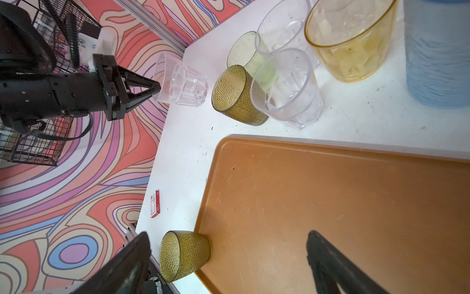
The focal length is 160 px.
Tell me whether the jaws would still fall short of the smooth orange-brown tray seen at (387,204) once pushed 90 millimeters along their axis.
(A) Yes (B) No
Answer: B
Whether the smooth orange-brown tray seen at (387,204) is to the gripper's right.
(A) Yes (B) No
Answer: A
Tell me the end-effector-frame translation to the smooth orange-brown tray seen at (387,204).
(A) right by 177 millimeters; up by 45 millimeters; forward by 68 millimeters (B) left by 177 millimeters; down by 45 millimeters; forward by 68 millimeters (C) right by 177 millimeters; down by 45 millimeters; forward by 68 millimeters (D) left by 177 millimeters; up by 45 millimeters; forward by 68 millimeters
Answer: C
